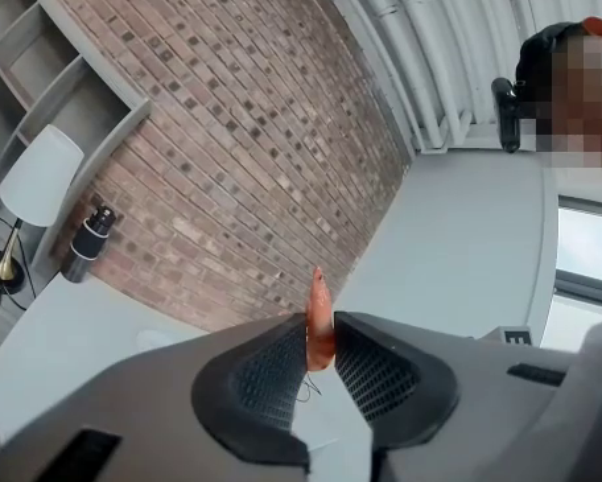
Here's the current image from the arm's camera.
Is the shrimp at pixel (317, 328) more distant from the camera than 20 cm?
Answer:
nope
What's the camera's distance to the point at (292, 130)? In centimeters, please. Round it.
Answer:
83 cm
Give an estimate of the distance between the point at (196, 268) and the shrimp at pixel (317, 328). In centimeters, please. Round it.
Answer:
78 cm
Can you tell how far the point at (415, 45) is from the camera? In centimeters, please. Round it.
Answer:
82 cm
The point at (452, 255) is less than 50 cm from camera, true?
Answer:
nope
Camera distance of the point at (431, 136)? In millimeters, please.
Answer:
1150 mm
